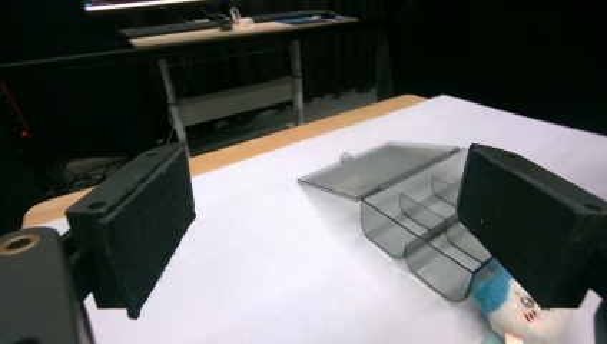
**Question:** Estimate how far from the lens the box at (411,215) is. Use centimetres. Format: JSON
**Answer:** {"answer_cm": 35.2}

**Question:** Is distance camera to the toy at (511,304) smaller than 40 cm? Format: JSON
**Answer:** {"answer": true}

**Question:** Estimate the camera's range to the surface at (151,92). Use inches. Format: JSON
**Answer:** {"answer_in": 75.1}

